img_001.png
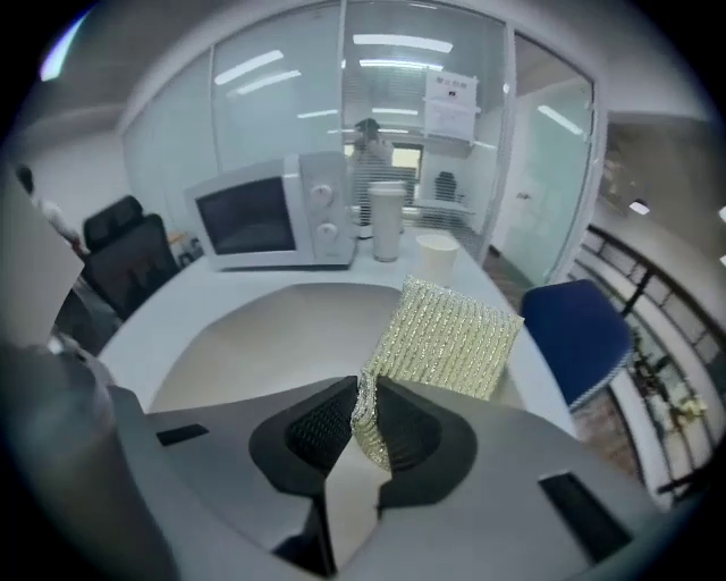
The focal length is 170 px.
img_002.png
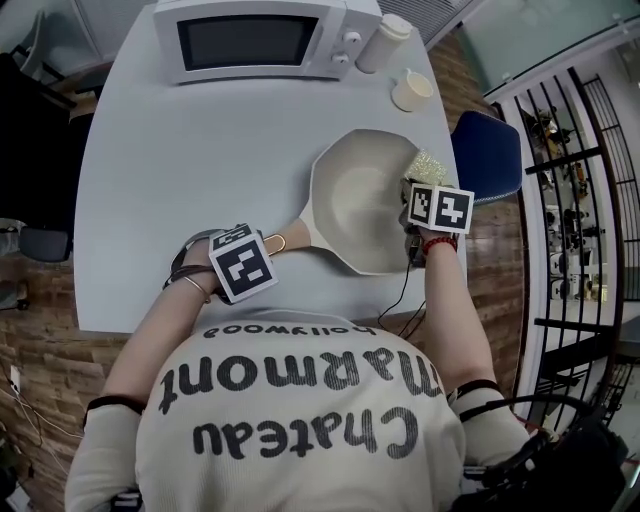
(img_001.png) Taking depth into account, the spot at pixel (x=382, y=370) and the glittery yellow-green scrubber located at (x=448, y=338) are 5 cm apart.
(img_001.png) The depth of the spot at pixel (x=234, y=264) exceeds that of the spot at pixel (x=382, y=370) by 31 cm.
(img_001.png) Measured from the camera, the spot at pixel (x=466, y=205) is 108 cm away.
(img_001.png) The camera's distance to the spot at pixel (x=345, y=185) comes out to 30 cm.
